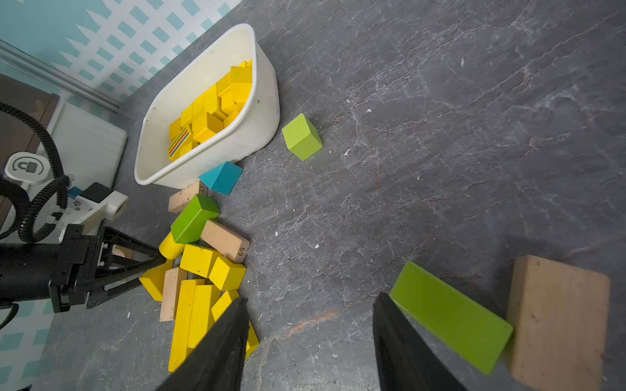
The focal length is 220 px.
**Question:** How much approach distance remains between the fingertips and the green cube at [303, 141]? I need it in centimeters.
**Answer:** 16.4 centimeters

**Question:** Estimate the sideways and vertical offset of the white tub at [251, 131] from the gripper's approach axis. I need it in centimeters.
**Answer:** Left by 6.8 centimeters, then up by 3.0 centimeters

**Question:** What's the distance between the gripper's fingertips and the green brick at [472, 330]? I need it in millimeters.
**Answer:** 100 millimeters

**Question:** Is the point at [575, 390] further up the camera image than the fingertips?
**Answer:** No

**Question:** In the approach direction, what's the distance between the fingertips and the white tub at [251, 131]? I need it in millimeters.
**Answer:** 195 millimeters

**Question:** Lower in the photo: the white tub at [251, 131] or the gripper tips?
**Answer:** The gripper tips

